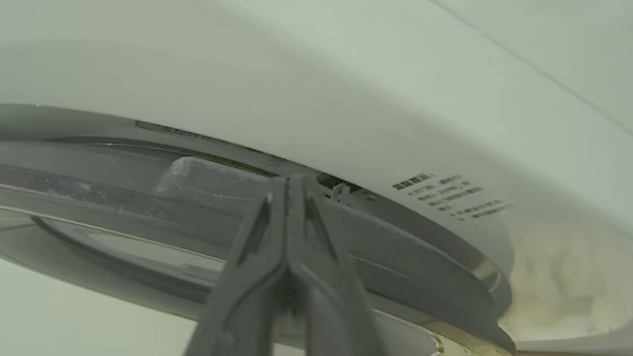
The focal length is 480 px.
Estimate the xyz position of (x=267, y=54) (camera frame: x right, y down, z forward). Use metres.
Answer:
(-0.015, -0.038, 0.146)

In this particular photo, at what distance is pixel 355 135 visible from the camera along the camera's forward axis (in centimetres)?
18.0

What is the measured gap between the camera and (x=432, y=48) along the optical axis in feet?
0.564

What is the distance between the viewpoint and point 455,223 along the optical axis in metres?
0.237

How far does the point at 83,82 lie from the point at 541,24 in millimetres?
193

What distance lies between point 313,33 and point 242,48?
0.073 ft

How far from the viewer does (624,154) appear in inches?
9.18

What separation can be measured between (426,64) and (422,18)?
0.017 m

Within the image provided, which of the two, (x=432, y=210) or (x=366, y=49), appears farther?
(x=432, y=210)

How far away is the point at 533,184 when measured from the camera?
0.199 metres

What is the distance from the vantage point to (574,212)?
214 mm

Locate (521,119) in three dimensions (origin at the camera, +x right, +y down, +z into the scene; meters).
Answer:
(0.081, -0.023, 0.195)

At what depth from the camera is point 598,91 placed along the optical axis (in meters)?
0.229

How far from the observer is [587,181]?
0.212 metres

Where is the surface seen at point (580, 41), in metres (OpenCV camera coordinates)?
(0.123, -0.064, 0.228)

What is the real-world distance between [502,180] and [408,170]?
1.48 inches

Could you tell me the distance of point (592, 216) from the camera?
0.216m

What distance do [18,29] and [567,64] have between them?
8.75 inches

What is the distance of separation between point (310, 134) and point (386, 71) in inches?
1.57

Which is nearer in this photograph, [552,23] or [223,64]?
[223,64]

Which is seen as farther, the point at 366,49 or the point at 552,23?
the point at 552,23
